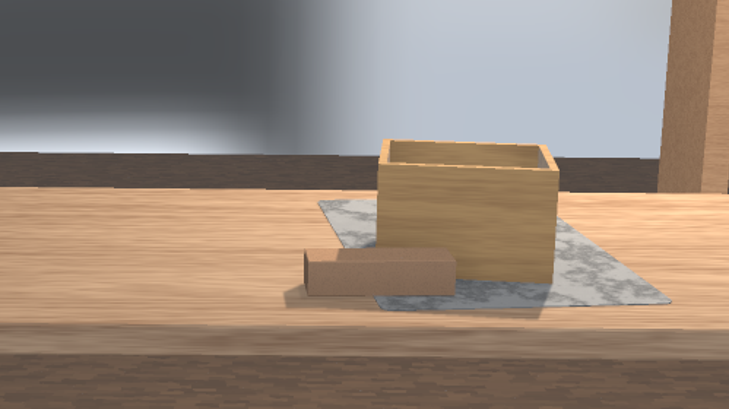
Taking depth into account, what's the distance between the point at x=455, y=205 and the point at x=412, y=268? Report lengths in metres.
0.085
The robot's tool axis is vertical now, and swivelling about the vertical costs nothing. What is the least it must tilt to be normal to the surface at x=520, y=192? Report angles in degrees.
90
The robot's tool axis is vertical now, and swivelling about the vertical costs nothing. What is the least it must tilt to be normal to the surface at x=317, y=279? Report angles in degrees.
90
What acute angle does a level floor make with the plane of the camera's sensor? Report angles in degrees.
76
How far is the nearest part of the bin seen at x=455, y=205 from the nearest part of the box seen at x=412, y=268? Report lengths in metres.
0.009
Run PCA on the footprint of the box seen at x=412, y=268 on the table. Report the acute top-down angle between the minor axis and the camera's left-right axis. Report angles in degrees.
82
